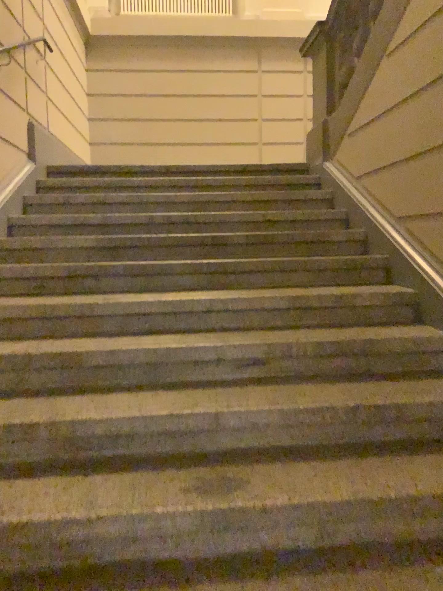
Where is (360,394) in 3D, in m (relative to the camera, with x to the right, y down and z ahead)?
(0.50, 0.38, 1.77)

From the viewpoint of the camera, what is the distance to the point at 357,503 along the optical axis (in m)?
1.35

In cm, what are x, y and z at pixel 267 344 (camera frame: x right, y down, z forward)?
(20, 23, 206)

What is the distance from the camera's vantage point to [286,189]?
3.91 m

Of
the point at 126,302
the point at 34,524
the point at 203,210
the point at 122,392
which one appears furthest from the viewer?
the point at 203,210

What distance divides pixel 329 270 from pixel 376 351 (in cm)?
75

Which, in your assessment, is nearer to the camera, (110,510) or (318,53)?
(110,510)

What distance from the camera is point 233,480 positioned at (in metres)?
1.49

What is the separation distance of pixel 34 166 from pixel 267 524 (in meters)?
3.31

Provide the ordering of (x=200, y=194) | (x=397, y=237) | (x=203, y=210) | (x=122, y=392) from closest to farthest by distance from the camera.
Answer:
(x=122, y=392), (x=397, y=237), (x=203, y=210), (x=200, y=194)

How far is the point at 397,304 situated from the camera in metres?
2.39

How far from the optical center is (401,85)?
2.53m

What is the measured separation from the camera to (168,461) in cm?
163

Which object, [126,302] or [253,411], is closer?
[253,411]

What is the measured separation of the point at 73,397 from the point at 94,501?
0.49 meters

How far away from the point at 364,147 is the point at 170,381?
6.57 feet

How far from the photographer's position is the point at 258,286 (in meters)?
2.56

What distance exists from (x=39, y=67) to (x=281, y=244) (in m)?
2.63

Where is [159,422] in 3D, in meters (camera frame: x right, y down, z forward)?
(-0.20, 0.44, 1.64)

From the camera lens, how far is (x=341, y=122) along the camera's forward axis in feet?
11.5

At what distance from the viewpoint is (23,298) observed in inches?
92.6

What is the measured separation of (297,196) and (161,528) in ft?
9.54

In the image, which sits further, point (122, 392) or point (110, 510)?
point (122, 392)
